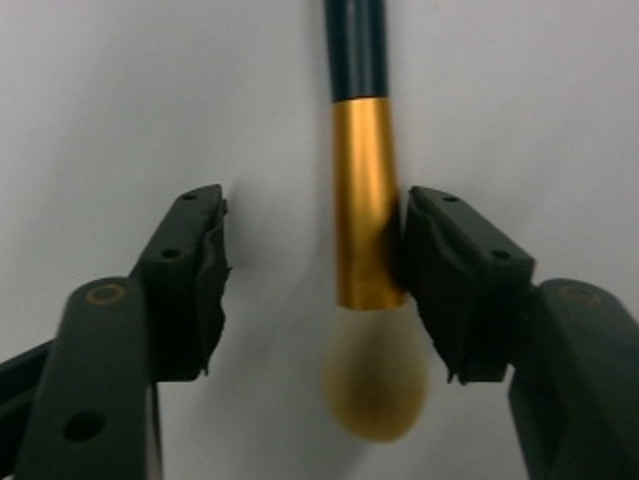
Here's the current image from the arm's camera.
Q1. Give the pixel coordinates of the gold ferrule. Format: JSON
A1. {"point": [366, 201]}

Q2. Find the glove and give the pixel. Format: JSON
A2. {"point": null}

